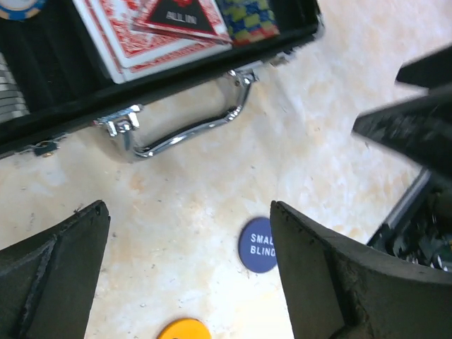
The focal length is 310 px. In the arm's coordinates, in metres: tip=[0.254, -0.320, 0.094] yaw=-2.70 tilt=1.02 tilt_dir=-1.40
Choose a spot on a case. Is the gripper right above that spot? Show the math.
Case: pixel (76, 100)
Going straight down, the gripper lands at: (144, 205)
Gap right in the picture: about -0.051 m
Gap up in the picture: about 0.059 m
Picture right, in the arm's axes = (cos(yaw), sin(yaw)) = (cos(-2.70), sin(-2.70)) = (-0.904, -0.427)
Picture up, in the arm's axes = (-sin(yaw), cos(yaw)) = (0.427, -0.904)
Move = gap right * picture right + gap up * picture up = -0.051 * (-0.904, -0.427) + 0.059 * (0.427, -0.904) = (0.071, -0.032) m
Target = tip + move = (0.254, -0.320) + (0.071, -0.032) = (0.325, -0.352) m
Distance to move = sqrt(0.071^2 + (-0.032)^2) = 0.078 m
Lined up (within 0.02 m)? 0.078 >= 0.02, so no
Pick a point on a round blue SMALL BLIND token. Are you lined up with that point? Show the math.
Round blue SMALL BLIND token: pixel (255, 245)
Going straight down, the gripper lands at: (144, 205)
Gap right in the picture: about 0.100 m
Gap up in the picture: about -0.035 m
Picture right, in the arm's axes = (cos(yaw), sin(yaw)) = (cos(-2.70), sin(-2.70)) = (-0.904, -0.427)
Picture up, in the arm's axes = (-sin(yaw), cos(yaw)) = (0.427, -0.904)
Move = gap right * picture right + gap up * picture up = 0.100 * (-0.904, -0.427) + (-0.035) * (0.427, -0.904) = (-0.105, -0.011) m
Target = tip + move = (0.254, -0.320) + (-0.105, -0.011) = (0.149, -0.331) m
Distance to move = sqrt((-0.105)^2 + (-0.011)^2) = 0.106 m
Lined up (within 0.02 m)? 0.106 >= 0.02, so no
